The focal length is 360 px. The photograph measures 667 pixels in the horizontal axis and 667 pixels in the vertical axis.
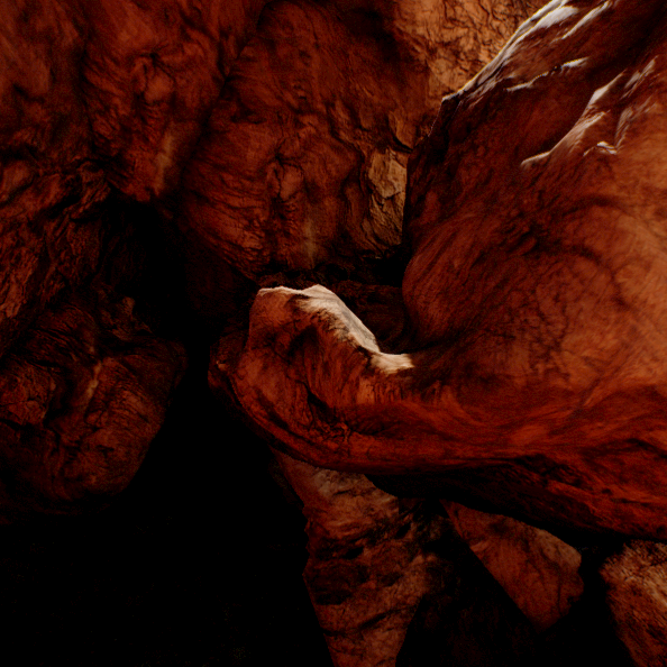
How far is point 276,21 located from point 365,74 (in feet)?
10.7

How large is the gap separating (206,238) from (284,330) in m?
9.25

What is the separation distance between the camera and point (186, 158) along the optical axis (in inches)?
528

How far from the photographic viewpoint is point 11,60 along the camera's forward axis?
28.3ft

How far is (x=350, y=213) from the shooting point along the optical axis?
45.1 ft

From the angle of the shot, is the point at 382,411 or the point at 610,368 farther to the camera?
the point at 382,411

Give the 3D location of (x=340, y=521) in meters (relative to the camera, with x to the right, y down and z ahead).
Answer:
(0.22, 5.89, 11.25)

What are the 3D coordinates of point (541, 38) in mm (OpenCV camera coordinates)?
(3329, -4721, 5845)

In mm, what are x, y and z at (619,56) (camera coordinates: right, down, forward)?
(3511, -3407, 4513)

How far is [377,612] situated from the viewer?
412 inches

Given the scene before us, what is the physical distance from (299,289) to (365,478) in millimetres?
7081

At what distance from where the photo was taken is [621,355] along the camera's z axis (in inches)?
134

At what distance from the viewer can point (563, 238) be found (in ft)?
12.5

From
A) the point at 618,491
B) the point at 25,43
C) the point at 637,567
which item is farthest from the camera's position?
the point at 25,43

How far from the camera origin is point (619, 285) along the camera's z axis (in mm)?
3303

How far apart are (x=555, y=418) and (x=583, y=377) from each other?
858 mm

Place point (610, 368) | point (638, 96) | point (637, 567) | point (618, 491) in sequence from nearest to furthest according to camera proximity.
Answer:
point (610, 368) → point (638, 96) → point (618, 491) → point (637, 567)

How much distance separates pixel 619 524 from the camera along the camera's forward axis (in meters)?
6.98

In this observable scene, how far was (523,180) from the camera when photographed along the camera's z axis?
4.55 m

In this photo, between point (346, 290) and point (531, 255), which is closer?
point (531, 255)

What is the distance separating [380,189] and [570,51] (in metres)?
8.96

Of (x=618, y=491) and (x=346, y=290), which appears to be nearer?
(x=618, y=491)

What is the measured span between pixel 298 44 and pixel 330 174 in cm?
414
